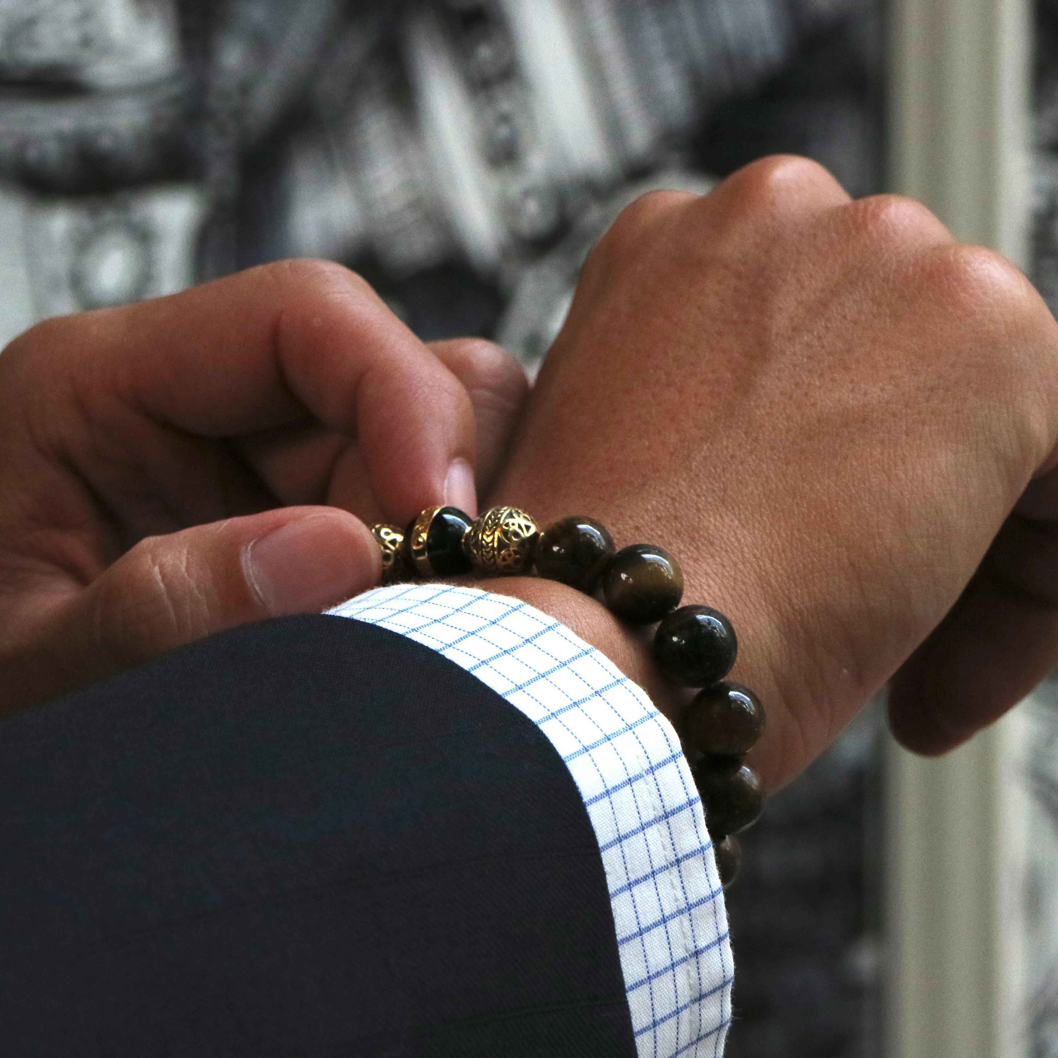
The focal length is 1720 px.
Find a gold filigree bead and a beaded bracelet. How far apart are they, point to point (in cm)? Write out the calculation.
Gold filigree bead: at (502, 542), depth ~ 26.0 cm
Beaded bracelet: at (632, 602), depth ~ 24.8 cm
Difference across the image ~ 2.1 cm
Depth difference = 26.0 - 24.8 = 1.2 cm
Distance = sqrt(difference across the image**2 + depth difference**2) = sqrt(2.1**2 + 1.2**2) = 2.4 cm
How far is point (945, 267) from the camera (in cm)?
28.0
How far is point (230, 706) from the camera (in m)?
0.210
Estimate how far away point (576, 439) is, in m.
0.286
